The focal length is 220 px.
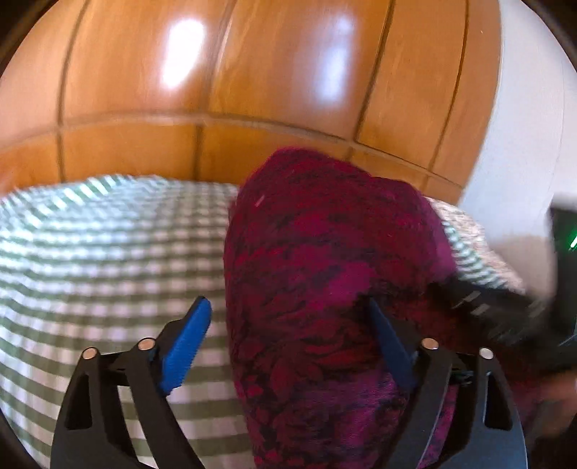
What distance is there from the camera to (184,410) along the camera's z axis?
4.21 inches

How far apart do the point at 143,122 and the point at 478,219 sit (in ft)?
4.33

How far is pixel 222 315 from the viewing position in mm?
188

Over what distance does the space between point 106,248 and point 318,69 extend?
0.54 meters

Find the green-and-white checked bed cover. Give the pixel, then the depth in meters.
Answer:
(101,260), 0.192 meters

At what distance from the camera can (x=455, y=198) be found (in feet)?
2.85

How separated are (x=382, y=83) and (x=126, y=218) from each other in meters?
0.66

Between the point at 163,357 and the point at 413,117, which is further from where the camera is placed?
the point at 413,117

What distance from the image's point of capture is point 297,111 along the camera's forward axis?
0.47m

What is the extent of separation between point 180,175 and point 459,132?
1.00 metres

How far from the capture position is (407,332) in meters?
0.08

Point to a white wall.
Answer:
(523,126)

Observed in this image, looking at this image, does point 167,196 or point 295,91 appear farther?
point 295,91

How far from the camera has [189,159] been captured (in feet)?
1.48

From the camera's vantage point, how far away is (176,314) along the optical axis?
17.3cm

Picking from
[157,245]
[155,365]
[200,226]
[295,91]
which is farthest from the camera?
[295,91]

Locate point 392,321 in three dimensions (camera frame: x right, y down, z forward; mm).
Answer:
(46, 36, 87)

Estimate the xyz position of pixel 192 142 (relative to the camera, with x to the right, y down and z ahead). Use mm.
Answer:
(-215, -219, 433)

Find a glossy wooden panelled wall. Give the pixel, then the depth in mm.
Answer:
[252, 72], 382 mm

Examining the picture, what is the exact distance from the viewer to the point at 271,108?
44.6cm
